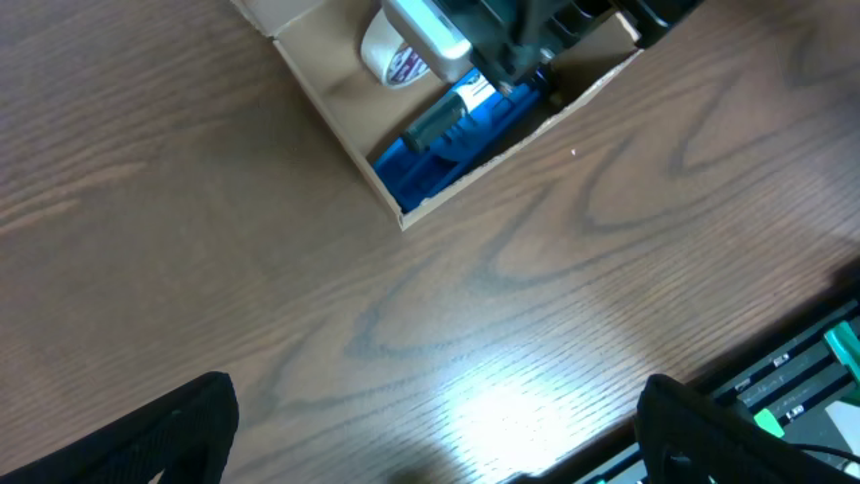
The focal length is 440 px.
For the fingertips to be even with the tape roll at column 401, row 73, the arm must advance 0.30 m.
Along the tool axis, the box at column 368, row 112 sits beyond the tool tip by 0.30 m.
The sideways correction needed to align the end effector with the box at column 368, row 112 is 0.05 m to the left.
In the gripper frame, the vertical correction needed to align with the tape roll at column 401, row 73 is 0.04 m up.
